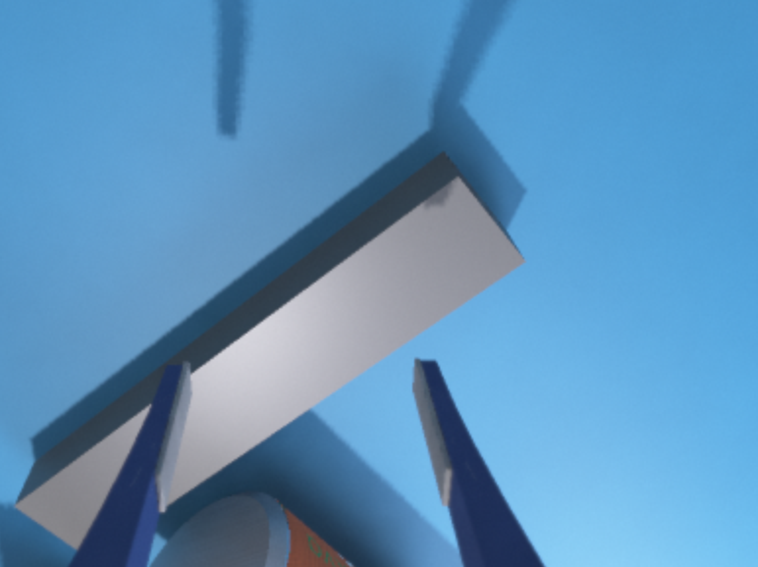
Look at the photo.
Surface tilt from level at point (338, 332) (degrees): 0
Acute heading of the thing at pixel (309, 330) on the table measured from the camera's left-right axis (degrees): 38
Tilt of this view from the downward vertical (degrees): 30
